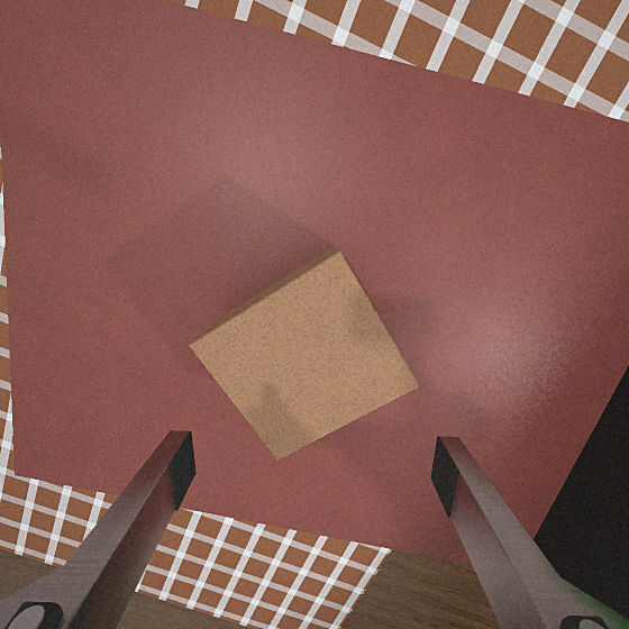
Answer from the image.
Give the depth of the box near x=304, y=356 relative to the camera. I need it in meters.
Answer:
Close to 0.181 m.
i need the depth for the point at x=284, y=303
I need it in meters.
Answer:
0.172 m.
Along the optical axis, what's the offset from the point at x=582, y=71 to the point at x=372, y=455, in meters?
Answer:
0.080 m more distance.
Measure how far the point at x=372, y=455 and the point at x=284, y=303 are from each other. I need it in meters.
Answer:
That's roughly 0.183 m.
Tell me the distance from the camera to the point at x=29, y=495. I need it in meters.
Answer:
0.296 m.
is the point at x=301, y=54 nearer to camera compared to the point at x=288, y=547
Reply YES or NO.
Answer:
YES
